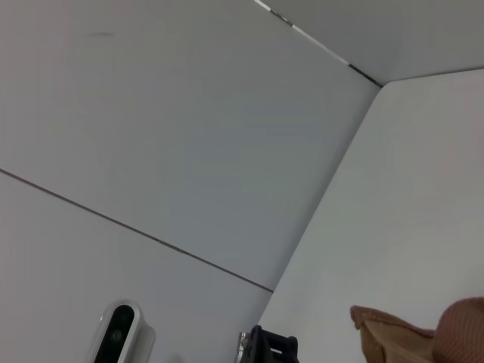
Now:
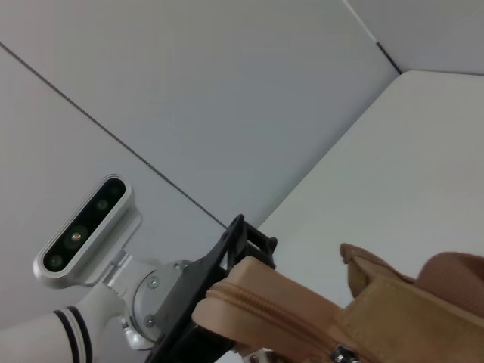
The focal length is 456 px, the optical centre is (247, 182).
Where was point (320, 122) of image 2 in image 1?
[318, 157]
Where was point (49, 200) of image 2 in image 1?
[80, 317]
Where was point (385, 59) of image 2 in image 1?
[361, 78]
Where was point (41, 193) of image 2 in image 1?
[70, 313]
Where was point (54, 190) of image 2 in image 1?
[82, 306]
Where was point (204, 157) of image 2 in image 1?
[216, 228]
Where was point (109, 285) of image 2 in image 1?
out of view
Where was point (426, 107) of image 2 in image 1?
[415, 116]
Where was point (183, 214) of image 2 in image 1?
[213, 289]
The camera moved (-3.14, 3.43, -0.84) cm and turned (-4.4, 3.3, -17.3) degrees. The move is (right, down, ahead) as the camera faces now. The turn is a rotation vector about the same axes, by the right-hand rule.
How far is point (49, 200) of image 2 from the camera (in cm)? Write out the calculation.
In image 1: (80, 317)
Lens distortion: small
Without the rotation = (80, 317) rotated by (4.4, -3.3, 17.3) degrees = (25, 223)
Shift in x = 25 - 49 = -24 px
Pixels from centre = 25 - 247 = -222 px
Depth = (focal length × move right - pixels from centre × move ahead) / shift = (456 × (-3.14) - (-222) × (-0.84)) / (-24) = (-1431.84 - 186.48) / (-24) = -1618.32 / (-24) = 67.4 cm
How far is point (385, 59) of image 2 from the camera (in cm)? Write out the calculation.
In image 1: (361, 78)
Lens distortion: small
Without the rotation = (361, 78) rotated by (4.4, -3.3, 17.3) degrees = (367, 78)
Shift in y = 78 - 59 = 19 px
Pixels from centre = 78 - 182 = -104 px
Depth = (focal length × move down - pixels from centre × move ahead) / shift = (456 × 3.43 - (-104) × (-0.84)) / 19 = (1564.08 - 87.36) / 19 = 1476.72 / 19 = 77.7 cm
